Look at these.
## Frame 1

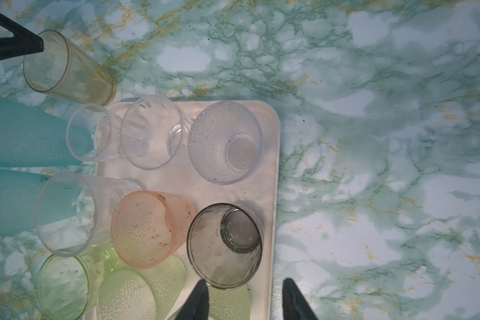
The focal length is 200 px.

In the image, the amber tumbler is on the left.
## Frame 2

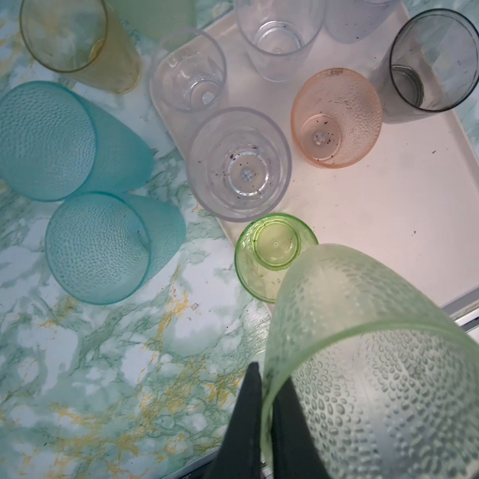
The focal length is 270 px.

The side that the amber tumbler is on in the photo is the right.
